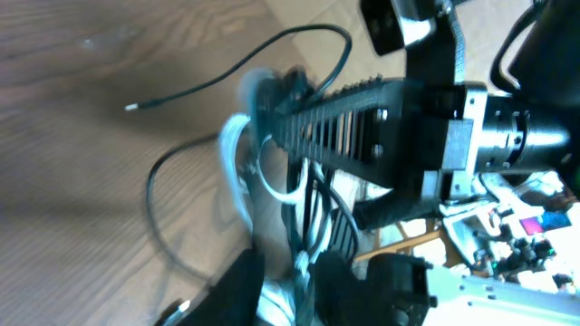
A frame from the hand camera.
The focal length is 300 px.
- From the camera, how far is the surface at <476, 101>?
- About 0.144m
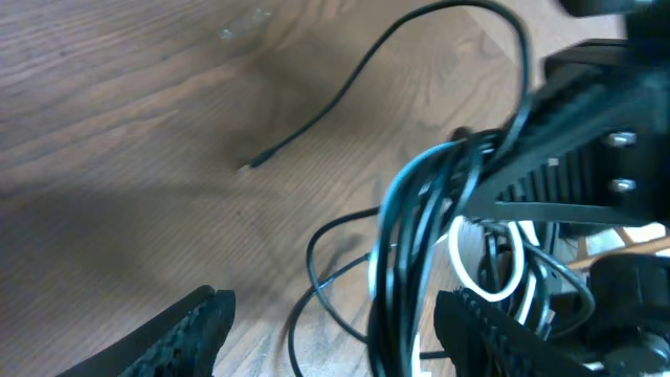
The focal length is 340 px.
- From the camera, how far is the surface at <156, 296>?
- About 0.229m
